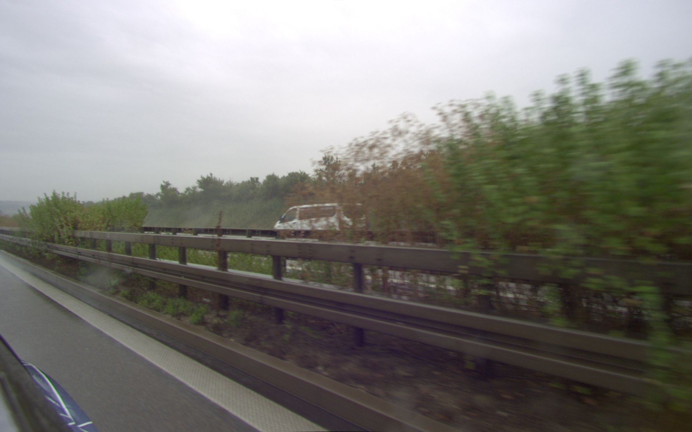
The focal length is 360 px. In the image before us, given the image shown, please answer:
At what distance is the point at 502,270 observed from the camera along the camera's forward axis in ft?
8.27

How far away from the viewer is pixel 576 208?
224cm

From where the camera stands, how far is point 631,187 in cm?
209

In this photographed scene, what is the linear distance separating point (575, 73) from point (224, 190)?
174ft

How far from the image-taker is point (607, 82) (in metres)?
2.13

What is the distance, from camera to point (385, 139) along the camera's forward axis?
4.29 metres

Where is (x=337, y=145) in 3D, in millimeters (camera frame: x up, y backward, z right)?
(924, -4917, -46)

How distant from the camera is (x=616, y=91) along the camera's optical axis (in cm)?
219

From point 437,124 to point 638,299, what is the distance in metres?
2.75

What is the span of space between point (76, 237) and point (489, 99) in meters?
12.1

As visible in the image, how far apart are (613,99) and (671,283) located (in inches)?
42.5

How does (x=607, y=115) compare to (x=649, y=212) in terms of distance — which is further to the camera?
(x=607, y=115)

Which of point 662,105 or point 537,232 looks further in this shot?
point 537,232

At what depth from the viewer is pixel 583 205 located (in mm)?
2220

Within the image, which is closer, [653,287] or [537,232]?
[653,287]

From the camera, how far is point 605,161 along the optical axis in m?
2.02

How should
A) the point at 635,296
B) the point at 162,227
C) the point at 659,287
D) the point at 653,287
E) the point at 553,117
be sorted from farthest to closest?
1. the point at 162,227
2. the point at 553,117
3. the point at 635,296
4. the point at 653,287
5. the point at 659,287

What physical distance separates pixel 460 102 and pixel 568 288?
61.6 inches

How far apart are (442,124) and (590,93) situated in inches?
84.9

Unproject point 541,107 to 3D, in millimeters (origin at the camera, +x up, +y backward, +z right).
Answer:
(783, -2695, 1503)

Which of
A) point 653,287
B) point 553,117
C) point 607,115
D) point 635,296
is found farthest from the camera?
point 553,117

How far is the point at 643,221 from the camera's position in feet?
6.24

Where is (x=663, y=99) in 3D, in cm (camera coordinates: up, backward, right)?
(60, -194, 174)
